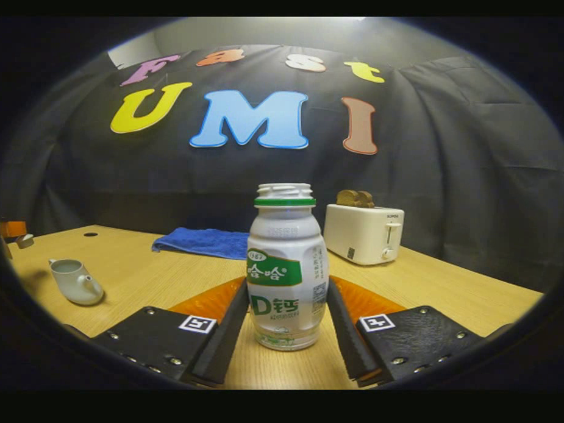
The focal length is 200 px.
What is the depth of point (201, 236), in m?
0.49
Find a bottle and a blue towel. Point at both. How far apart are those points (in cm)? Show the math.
Bottle: pixel (286, 245), depth ≈ 11.6 cm
Blue towel: pixel (207, 242), depth ≈ 45.9 cm
Difference in the image plane ≈ 18.2 cm
Depth difference = 45.9 - 11.6 = 34.3 cm
Straight-line distance = sqrt(difference in the image plane^2 + depth difference^2) = sqrt(18.2^2 + 34.3^2) = 38.8 cm
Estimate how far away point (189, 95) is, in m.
0.48
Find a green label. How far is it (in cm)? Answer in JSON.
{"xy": [272, 271], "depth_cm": 11.7}
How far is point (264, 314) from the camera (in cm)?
12.8
